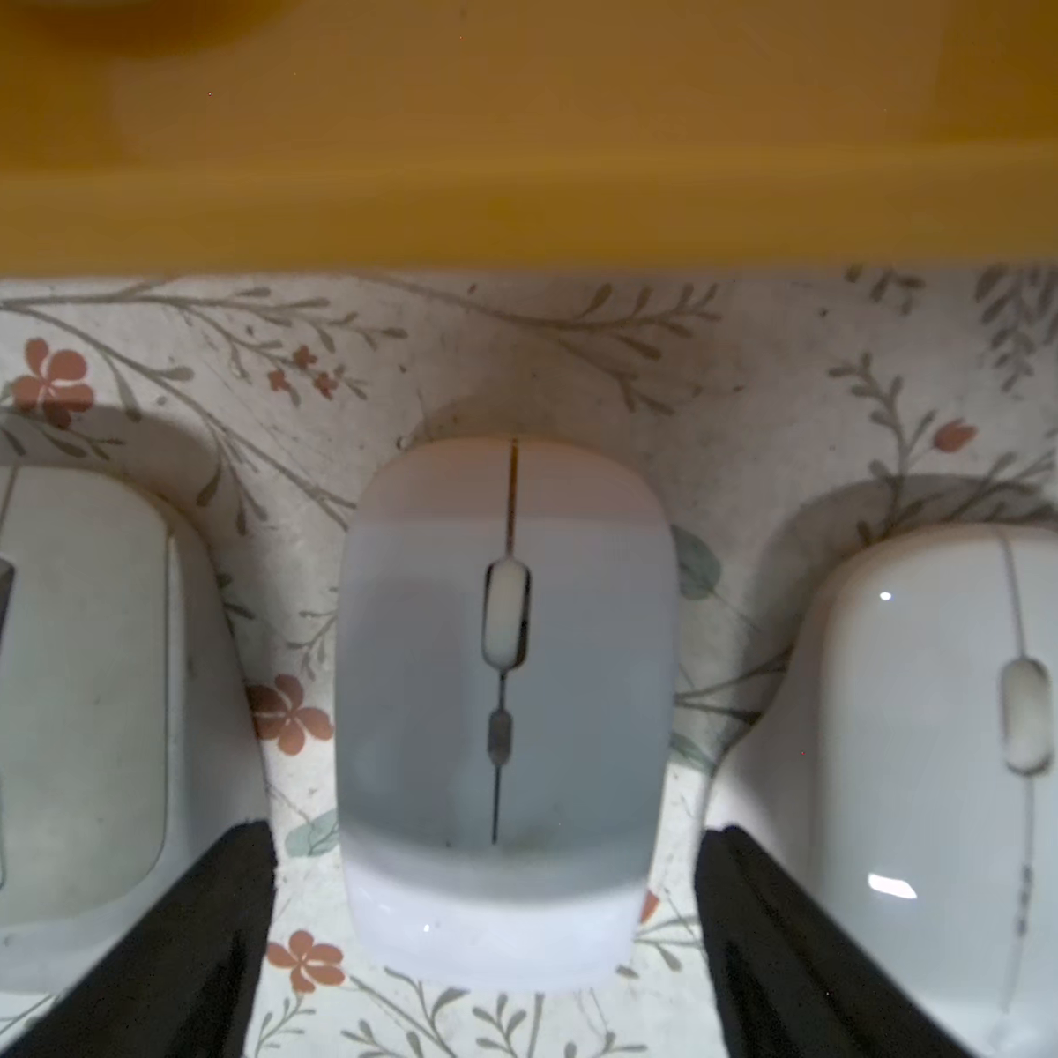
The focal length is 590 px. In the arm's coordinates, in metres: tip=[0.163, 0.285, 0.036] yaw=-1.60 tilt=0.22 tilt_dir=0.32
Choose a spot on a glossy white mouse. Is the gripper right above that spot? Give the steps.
Glossy white mouse: at (508, 575)
Where the gripper would land: (495, 840)
Error right in the image ≈ 0.002 m
Error up in the image ≈ 0.042 m
Image right, in the arm's axes = (cos(yaw), sin(yaw)) = (cos(-1.60), sin(-1.60)) = (-0.029, -1.000)
Image up, in the arm's axes = (-sin(yaw), cos(yaw)) = (1.000, -0.029)
Move = error right × image right + error up × image up = 0.002 × (-0.029, -1.000) + 0.042 × (1.000, -0.029) = (0.042, -0.003) m
Goal = tip + move = (0.163, 0.285) + (0.042, -0.003) = (0.205, 0.282) m
Distance to move = √(0.042² + (-0.003)²) = 0.042 m
Lined up (within 0.02 m)? 0.042 ≥ 0.02, so no
